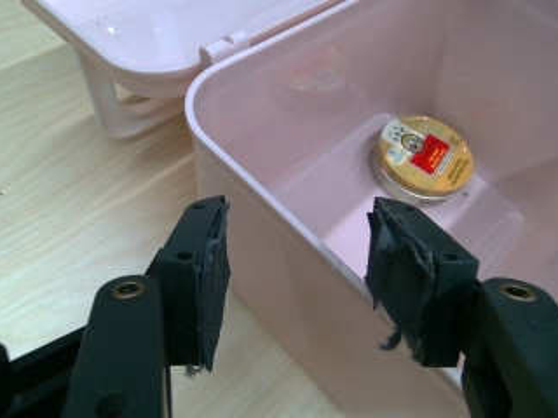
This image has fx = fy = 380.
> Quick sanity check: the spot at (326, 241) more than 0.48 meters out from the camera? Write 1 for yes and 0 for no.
0
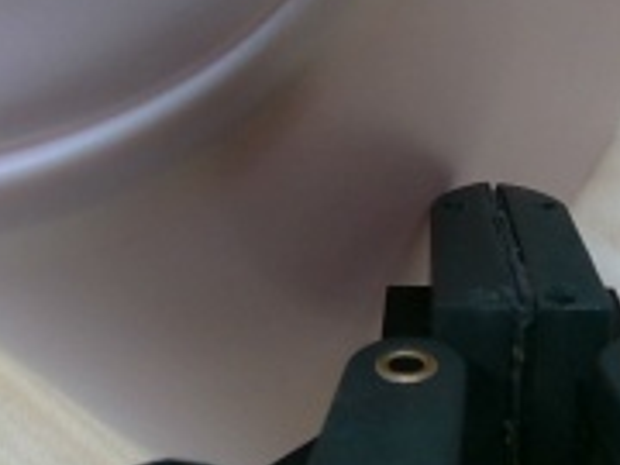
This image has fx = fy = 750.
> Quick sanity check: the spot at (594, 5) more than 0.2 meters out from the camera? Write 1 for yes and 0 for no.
0
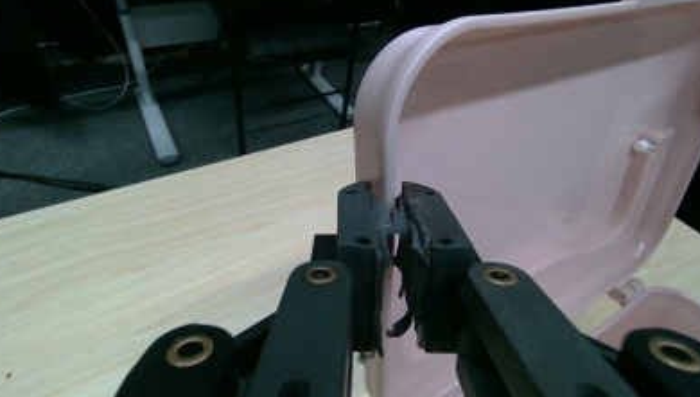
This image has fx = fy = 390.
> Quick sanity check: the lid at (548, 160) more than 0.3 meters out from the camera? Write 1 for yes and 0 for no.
0
